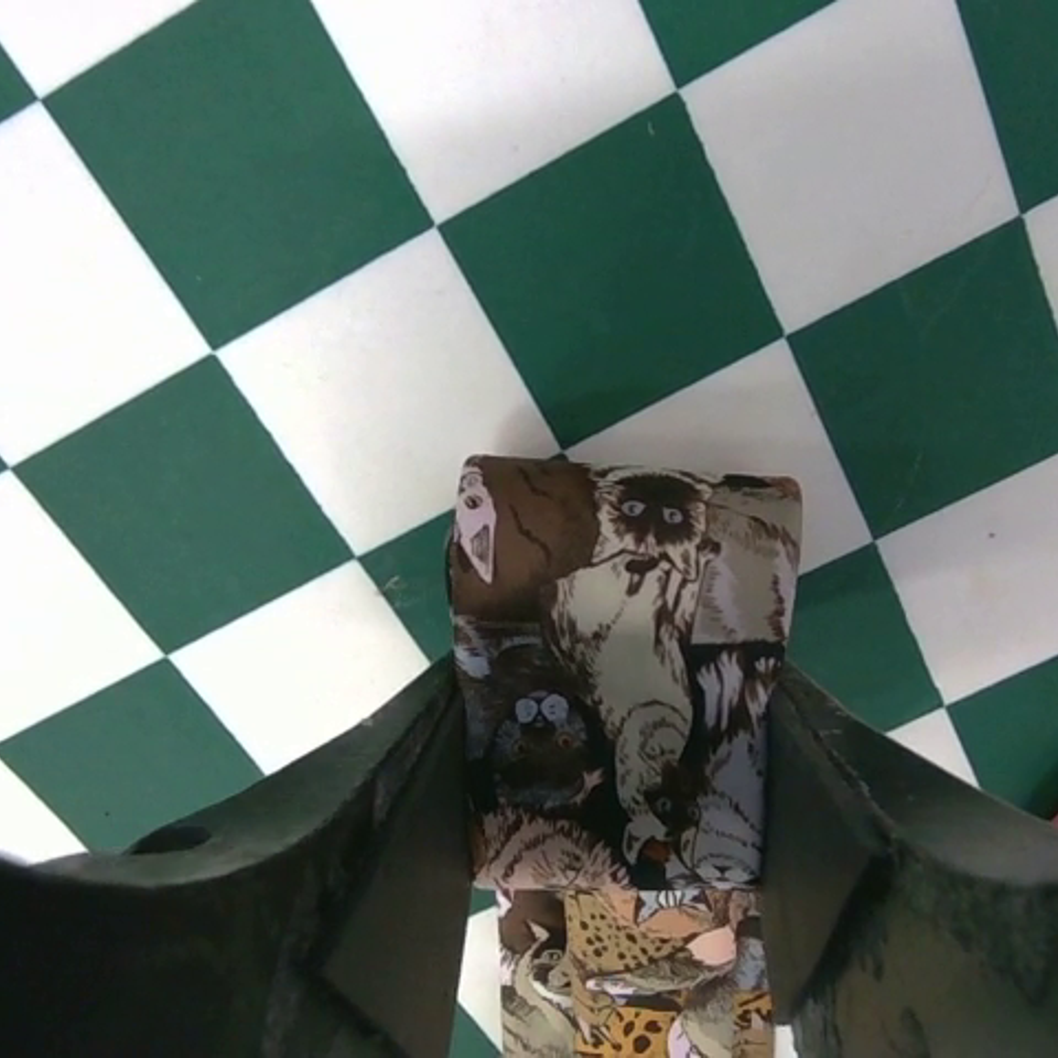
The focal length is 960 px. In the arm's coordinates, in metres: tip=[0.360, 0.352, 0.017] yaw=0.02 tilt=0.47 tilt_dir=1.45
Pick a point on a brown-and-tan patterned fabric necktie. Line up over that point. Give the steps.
Brown-and-tan patterned fabric necktie: at (618, 563)
Going straight down, the gripper lands at: (612, 657)
Error right in the picture ≈ 0.000 m
Error up in the picture ≈ 0.024 m
Picture right, in the arm's axes = (cos(yaw), sin(yaw)) = (cos(0.02), sin(0.02)) = (1.000, 0.020)
Picture up, in the arm's axes = (-sin(yaw), cos(yaw)) = (-0.020, 1.000)
Move = error right * picture right + error up * picture up = 0.000 * (1.000, 0.020) + 0.024 * (-0.020, 1.000) = (0.000, 0.024) m
Goal = tip + move = (0.360, 0.352) + (0.000, 0.024) = (0.360, 0.376) m
Length of the move = sqrt(0.000^2 + 0.024^2) = 0.024 m
Lined up before the move (within 0.02 m)? 0.024 >= 0.02, so no
